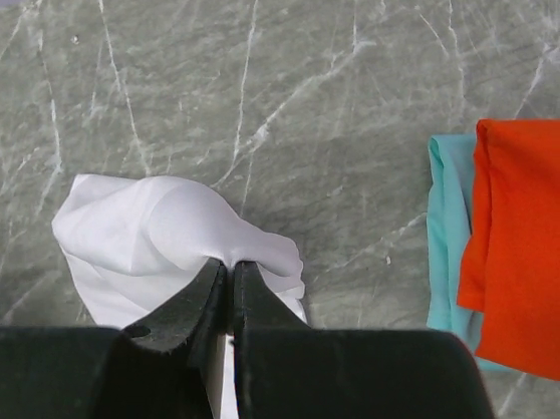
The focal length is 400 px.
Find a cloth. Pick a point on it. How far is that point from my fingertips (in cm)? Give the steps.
Where the fingertips would meet: at (232, 259), depth: about 14.9 cm
Cloth: at (510, 278), depth: about 30.4 cm
Forward = object depth - fingertip depth = 30.4 - 14.9 = 15.5 cm
Right of the fingertips: about 21.1 cm
Down from the fingertips: about 3.4 cm
Distance = sqrt(forward^2 + right^2 + down^2) = sqrt(15.5^2 + 21.1^2 + 3.4^2) = 26.4 cm
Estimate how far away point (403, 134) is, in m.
0.390
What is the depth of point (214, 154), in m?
0.441
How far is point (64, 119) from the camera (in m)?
0.504
